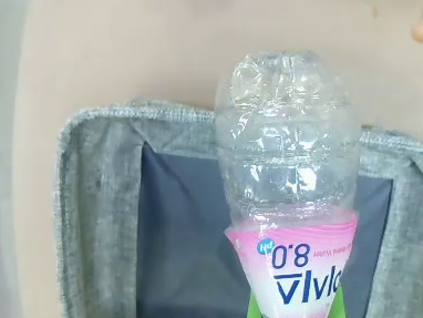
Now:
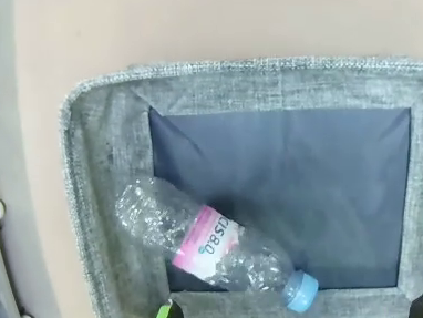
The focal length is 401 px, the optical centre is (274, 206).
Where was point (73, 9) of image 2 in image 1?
[84, 29]
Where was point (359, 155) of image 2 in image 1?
hidden
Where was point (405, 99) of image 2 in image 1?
[389, 170]
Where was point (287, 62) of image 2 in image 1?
hidden
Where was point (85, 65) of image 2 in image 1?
[87, 88]
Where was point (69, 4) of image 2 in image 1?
[80, 24]
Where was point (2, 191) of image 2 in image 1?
out of view
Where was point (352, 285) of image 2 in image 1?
out of view
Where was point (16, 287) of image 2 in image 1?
out of view
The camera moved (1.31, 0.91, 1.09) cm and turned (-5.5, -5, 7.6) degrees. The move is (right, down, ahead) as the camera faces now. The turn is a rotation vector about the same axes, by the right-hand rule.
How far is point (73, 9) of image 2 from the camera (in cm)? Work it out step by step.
In image 1: (84, 29)
Lens distortion: too large to triangulate
Estimated depth ≈ 29.1 cm
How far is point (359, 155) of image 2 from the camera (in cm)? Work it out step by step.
In image 1: hidden, so can't triangulate
Estimated depth ≈ 30.9 cm
